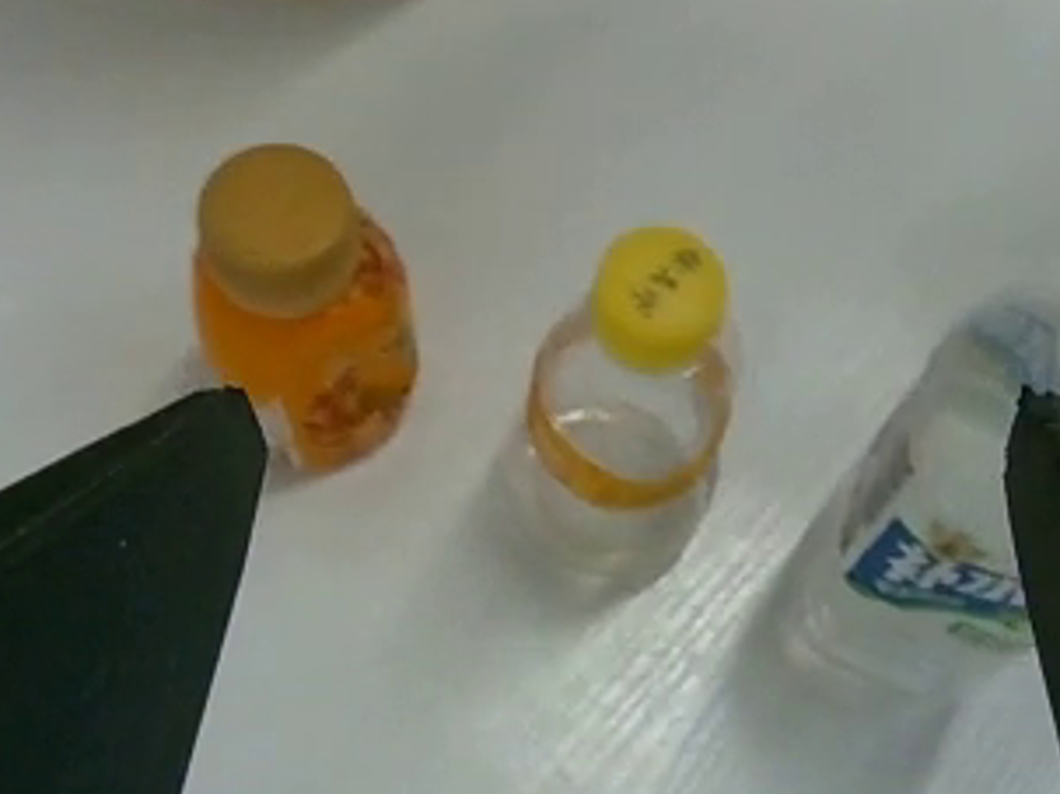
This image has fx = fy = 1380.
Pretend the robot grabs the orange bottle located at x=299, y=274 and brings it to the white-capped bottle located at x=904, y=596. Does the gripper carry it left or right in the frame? right
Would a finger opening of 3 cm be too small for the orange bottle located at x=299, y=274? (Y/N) Y
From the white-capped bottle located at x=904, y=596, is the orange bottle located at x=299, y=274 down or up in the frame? up
